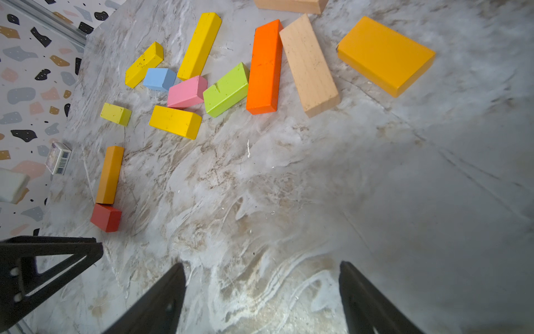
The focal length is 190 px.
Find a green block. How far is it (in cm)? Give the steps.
Position in the image: (229, 91)
Edge pixels: (206, 108), (248, 75)
Span in the image = sqrt((248 - 206)^2 + (108 - 75)^2) = 53 px
Physical span: about 6.2 cm
Depth = focal length * physical span / span in the image = 190 * 6.2 / 53 = 22.2 cm
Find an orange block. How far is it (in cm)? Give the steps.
Position in the image: (264, 79)
Edge pixels: (261, 113), (269, 22)
Span in the image = sqrt((269 - 261)^2 + (113 - 22)^2) = 91 px
Physical span: about 9.1 cm
Depth = focal length * physical span / span in the image = 190 * 9.1 / 91 = 19.0 cm
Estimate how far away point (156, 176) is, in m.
0.27
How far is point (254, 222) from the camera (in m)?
0.18
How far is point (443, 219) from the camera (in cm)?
11.4
